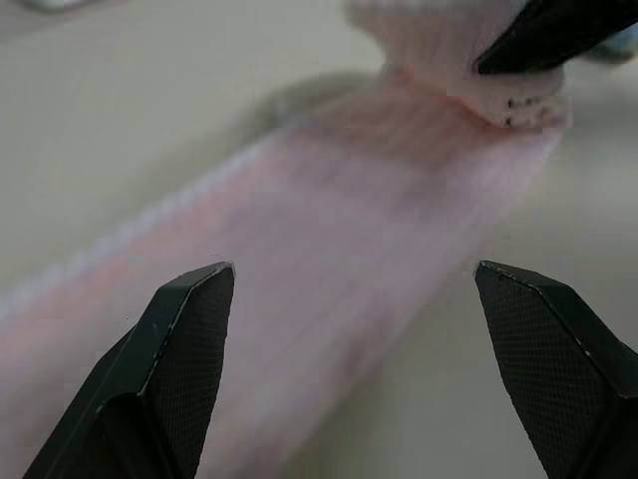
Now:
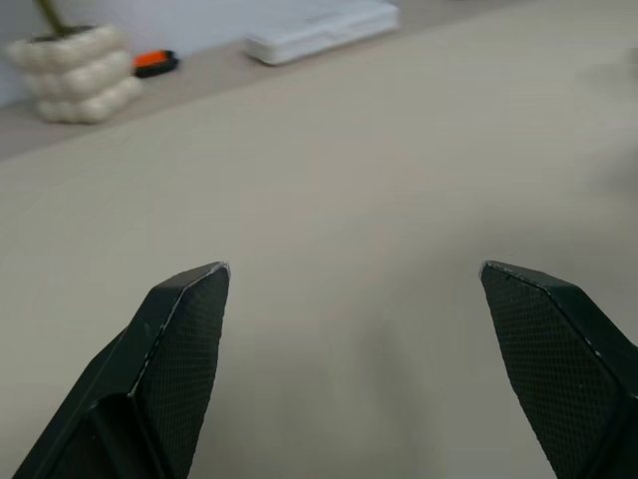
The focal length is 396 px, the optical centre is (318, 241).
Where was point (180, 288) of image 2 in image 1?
on the gripper
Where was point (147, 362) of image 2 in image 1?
on the gripper
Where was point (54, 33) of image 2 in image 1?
out of view
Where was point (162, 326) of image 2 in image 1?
on the gripper
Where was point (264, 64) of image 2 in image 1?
[43, 15]
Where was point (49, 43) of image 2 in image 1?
out of view
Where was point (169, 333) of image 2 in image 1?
on the gripper
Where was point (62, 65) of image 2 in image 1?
out of view
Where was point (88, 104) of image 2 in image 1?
out of view
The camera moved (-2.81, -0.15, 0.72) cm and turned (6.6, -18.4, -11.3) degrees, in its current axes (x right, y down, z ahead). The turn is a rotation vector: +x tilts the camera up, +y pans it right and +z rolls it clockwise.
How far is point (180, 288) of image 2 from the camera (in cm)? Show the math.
In image 1: it moves with the camera, so can't triangulate
Estimated depth ≈ 7.5 cm
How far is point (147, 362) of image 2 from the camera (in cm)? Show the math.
In image 1: it moves with the camera, so can't triangulate
Estimated depth ≈ 6.0 cm
